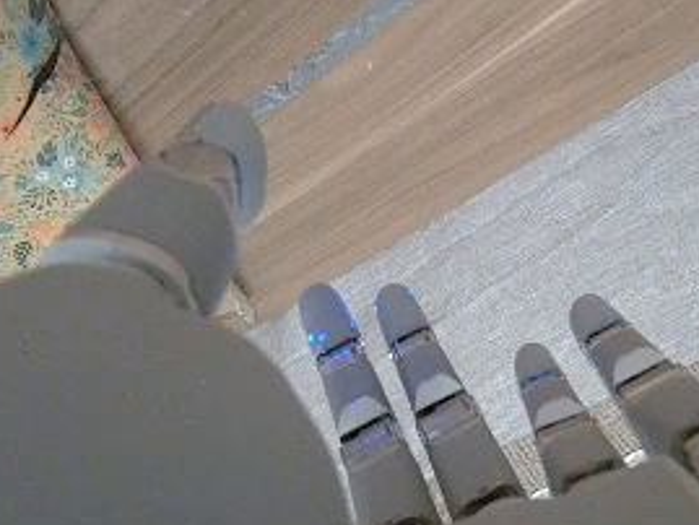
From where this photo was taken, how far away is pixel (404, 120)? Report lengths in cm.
46.0 cm.
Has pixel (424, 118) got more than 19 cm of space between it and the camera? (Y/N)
Y.
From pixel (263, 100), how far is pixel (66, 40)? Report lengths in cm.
11.2 cm.
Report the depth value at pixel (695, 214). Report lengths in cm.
47.7 cm.
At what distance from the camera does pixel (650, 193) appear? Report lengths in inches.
19.8 in.
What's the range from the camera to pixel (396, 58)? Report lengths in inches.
15.8 in.
